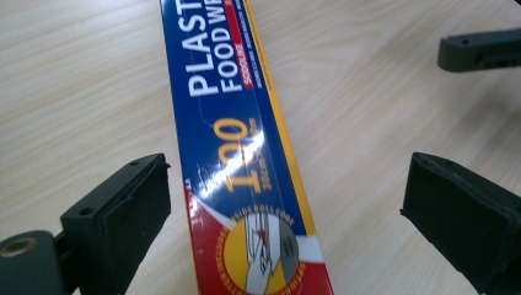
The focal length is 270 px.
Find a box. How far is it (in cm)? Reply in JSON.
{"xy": [257, 252], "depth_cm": 10.9}
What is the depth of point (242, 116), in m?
0.130
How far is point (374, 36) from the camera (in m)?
0.244
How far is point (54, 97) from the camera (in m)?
0.169
